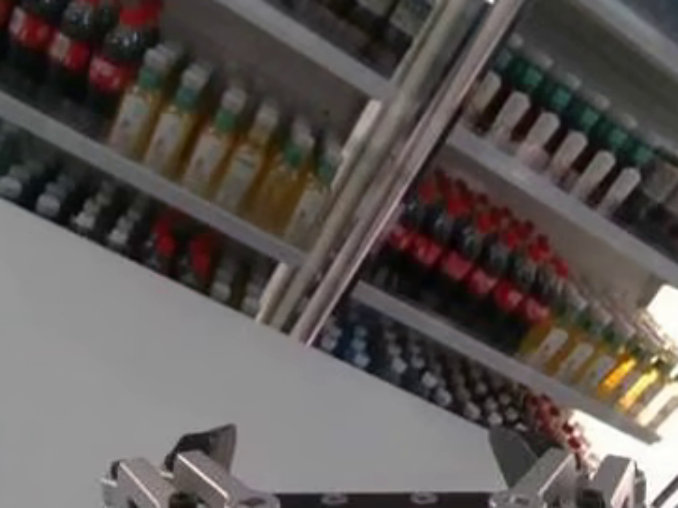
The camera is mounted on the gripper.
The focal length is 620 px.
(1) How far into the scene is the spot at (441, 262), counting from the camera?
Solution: 128.1 centimeters
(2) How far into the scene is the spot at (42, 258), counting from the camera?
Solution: 56.3 centimeters
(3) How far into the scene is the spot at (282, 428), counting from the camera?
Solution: 54.0 centimeters
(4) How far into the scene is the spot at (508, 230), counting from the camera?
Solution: 133.5 centimeters
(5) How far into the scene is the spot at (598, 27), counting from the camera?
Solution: 127.3 centimeters
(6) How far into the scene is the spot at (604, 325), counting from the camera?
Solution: 135.3 centimeters
